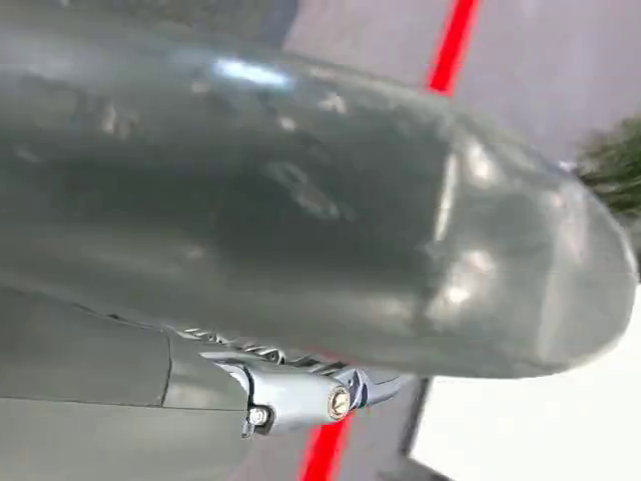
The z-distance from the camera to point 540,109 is 2.87 m.
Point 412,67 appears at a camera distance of 2.04 m.
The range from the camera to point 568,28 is 3.11 m.
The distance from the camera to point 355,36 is 1.77 m.
